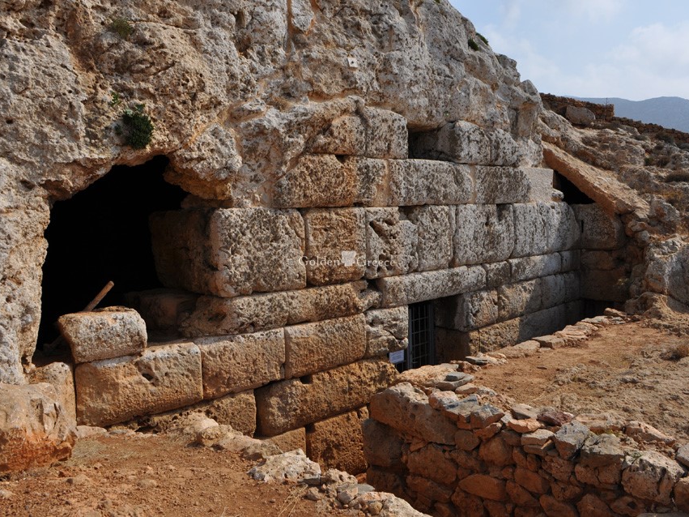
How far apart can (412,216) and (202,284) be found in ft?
9.41

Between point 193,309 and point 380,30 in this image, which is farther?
point 380,30

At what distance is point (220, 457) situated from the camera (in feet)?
13.9

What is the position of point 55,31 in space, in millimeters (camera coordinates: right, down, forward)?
(-2188, -1719, 4573)

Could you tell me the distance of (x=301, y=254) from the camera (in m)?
6.16

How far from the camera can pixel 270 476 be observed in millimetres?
3887

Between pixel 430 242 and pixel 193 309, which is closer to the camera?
pixel 193 309

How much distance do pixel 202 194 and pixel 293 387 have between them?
2.15 m

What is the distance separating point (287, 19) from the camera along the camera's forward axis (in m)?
6.03

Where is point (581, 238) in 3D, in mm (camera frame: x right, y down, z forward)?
(4206, -352, 10668)

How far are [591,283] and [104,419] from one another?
8.69 meters

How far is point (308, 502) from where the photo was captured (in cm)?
362

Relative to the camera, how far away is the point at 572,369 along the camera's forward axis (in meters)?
6.83

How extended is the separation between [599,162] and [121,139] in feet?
32.5

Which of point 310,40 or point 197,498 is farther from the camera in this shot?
point 310,40

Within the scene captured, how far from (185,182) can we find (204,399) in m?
2.00

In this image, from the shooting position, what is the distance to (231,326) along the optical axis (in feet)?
18.5

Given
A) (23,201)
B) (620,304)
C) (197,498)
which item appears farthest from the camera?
(620,304)

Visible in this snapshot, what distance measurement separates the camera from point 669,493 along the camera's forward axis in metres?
4.08

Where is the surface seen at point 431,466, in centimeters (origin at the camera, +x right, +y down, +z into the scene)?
(77, 186, 538)

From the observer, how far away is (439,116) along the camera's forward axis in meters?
7.83

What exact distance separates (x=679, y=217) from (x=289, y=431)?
815 cm

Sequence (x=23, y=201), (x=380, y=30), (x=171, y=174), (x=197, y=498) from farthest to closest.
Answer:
1. (x=380, y=30)
2. (x=171, y=174)
3. (x=23, y=201)
4. (x=197, y=498)
